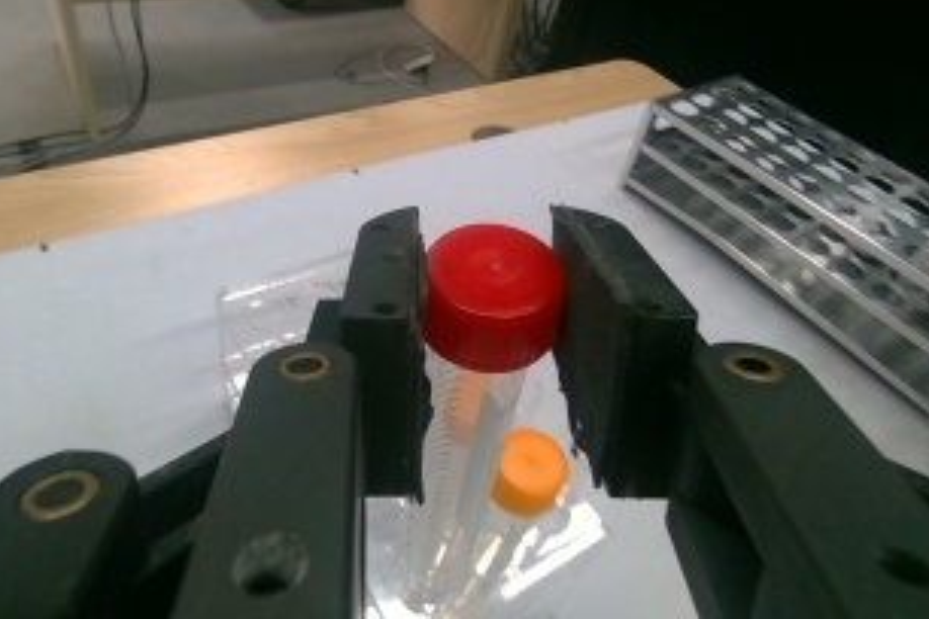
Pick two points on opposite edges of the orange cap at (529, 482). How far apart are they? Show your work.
Actual size ~ 2.1 cm
Edges: (521, 513), (543, 434)
Size in pixels = sqrt((543 - 521)**2 + (513 - 434)**2) = 82 px
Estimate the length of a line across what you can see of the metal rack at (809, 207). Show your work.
Actual size ~ 11.1 cm
Edges: (788, 299), (892, 165)
Size in pixels = sqrt((892 - 788)**2 + (299 - 165)**2) = 170 px
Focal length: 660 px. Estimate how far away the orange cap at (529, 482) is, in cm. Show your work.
Depth = focal length * actual size / size in pixels = 660 * 2.1 / 82 = 16.9 cm
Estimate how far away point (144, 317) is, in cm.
34.3
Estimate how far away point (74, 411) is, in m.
0.299
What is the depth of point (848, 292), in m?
0.373
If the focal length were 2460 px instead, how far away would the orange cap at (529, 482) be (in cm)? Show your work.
Depth = focal length * actual size / size in pixels = 2460 * 2.1 / 82 = 63.0 cm
